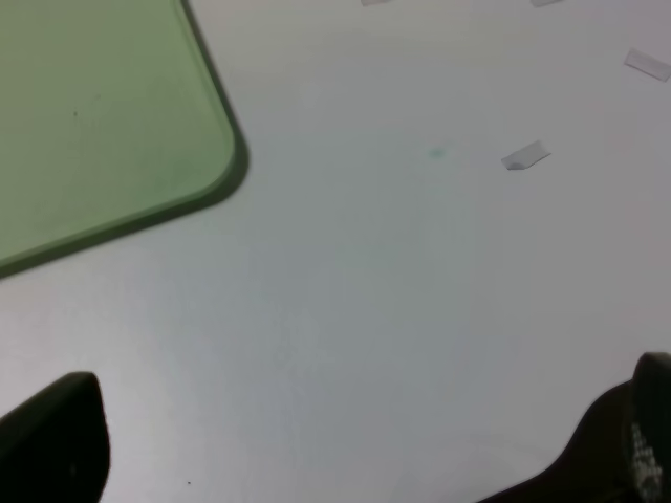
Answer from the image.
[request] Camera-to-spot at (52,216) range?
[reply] about 37.1 centimeters
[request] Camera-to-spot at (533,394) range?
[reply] about 33.5 centimeters
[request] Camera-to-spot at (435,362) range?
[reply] about 34.2 centimeters
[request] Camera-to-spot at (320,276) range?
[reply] about 36.0 centimeters
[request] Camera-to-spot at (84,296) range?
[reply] about 35.6 centimeters
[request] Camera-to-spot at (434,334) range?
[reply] about 34.7 centimeters
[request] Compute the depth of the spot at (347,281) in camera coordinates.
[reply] about 35.9 centimeters
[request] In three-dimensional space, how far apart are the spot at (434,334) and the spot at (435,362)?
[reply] about 1.5 centimeters
